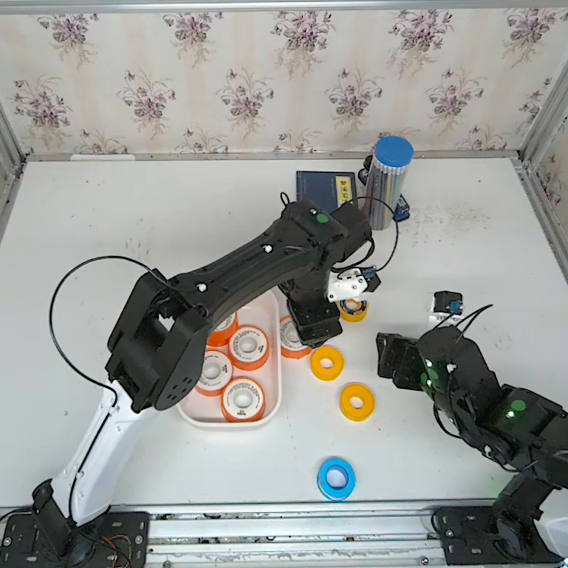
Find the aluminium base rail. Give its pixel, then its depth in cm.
(332, 561), 73.9 cm
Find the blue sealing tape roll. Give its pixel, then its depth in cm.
(336, 478), 80.2 cm
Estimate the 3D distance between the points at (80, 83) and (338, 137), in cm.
57.8
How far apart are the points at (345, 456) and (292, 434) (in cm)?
8.6
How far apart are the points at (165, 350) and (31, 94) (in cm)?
81.0
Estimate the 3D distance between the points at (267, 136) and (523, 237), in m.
0.581
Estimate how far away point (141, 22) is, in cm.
102.8
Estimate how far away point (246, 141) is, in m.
1.246
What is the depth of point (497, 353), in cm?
94.1
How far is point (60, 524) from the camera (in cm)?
62.9
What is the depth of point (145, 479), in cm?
86.3
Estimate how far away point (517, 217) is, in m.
1.146
